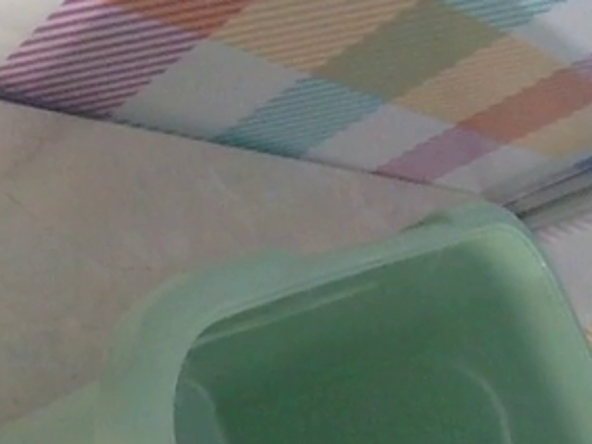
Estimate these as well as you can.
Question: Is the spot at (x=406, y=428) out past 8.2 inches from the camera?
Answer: yes

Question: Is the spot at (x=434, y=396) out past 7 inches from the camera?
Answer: yes

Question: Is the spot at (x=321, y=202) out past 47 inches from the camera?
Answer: no

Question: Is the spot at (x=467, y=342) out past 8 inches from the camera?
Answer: yes

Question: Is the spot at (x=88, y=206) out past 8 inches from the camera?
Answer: yes

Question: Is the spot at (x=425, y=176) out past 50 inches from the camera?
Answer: no

